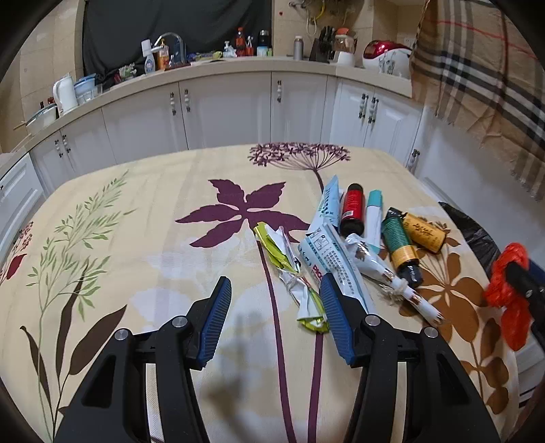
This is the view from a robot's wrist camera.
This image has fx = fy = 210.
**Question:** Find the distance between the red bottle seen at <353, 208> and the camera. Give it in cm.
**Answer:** 18.9 cm.

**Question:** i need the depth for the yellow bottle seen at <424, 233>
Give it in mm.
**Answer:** 169 mm.

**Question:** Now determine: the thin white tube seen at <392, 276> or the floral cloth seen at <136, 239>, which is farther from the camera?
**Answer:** The floral cloth.

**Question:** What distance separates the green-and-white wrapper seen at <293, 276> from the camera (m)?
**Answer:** 0.145 m.

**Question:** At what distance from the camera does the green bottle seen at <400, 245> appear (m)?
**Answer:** 0.158 m.

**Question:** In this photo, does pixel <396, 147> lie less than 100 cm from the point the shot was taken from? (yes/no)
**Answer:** Yes.

